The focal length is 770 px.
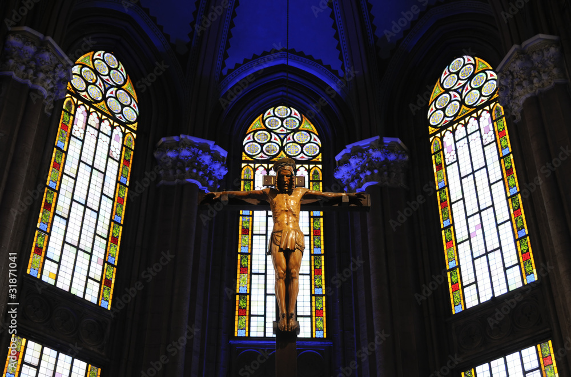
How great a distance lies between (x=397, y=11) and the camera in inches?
810

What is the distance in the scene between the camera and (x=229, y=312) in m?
18.4

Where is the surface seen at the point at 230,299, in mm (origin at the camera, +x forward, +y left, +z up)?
(18531, 1311, -2656)

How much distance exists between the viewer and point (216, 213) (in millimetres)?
19484

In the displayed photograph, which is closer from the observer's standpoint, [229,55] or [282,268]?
[282,268]

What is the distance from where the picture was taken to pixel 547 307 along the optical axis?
15367 mm

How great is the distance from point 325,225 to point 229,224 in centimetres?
247

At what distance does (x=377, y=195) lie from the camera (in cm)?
1873

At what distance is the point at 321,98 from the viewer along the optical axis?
21656 mm

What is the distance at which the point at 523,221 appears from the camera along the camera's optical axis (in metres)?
16.9

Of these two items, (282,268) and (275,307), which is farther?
(275,307)

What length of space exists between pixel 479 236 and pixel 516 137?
245cm

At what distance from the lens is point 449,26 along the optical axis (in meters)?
20.1

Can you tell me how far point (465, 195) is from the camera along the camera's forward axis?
18562 millimetres

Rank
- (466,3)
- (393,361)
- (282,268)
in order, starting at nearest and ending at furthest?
(282,268) < (393,361) < (466,3)

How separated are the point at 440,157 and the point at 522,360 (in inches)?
236

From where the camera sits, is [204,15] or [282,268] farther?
[204,15]

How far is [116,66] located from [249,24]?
12.4ft

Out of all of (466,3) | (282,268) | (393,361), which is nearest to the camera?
(282,268)

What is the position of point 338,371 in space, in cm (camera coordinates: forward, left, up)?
(1753, -120, -415)

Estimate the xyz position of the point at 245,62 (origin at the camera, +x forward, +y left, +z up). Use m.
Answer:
(21.45, 1.12, 3.50)

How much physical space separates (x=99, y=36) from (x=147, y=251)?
18.7 ft

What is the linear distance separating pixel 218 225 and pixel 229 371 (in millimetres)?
3817
